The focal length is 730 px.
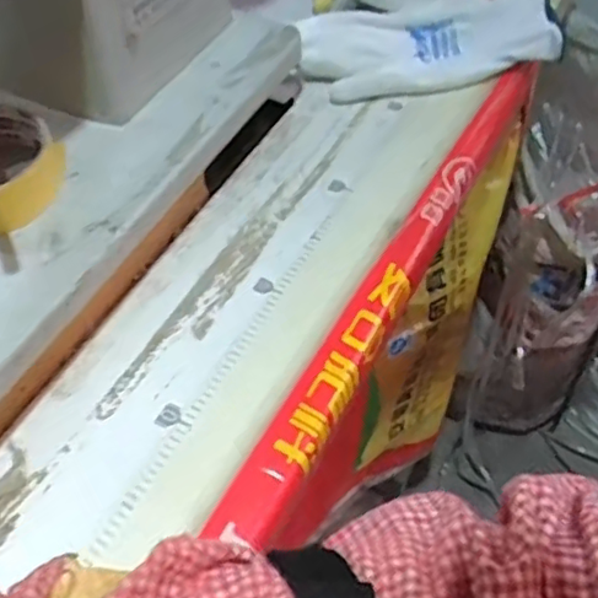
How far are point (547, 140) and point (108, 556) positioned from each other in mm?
698

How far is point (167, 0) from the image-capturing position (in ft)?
1.468

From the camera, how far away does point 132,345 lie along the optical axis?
1.364ft

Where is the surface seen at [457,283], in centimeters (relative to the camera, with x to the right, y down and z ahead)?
(15.5, -1.6, 71.9)

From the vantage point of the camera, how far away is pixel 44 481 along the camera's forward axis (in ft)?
1.192

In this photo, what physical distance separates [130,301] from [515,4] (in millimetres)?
369

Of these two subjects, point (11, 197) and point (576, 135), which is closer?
point (11, 197)

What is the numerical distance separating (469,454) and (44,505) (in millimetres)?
908

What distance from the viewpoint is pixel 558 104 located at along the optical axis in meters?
0.821

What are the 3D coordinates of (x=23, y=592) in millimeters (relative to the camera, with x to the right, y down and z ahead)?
(-78, 83, 209)

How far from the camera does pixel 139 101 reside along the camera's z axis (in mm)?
458

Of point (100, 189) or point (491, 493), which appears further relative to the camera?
point (491, 493)

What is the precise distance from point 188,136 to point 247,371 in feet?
0.499

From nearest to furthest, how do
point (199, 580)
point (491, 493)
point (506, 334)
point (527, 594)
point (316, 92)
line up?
point (527, 594) < point (199, 580) < point (316, 92) < point (506, 334) < point (491, 493)

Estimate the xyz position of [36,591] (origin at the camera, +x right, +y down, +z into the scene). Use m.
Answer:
(-0.075, 0.083, 0.210)

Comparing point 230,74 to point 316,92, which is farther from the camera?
point 316,92

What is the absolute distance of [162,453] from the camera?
0.372 m

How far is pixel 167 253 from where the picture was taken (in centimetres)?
45.9

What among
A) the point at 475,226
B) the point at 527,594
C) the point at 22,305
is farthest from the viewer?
the point at 475,226

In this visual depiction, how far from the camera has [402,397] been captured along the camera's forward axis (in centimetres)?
81.8

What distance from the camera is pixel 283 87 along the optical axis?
0.566 metres

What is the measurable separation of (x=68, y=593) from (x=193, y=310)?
229mm

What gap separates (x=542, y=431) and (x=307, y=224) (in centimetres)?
90.6
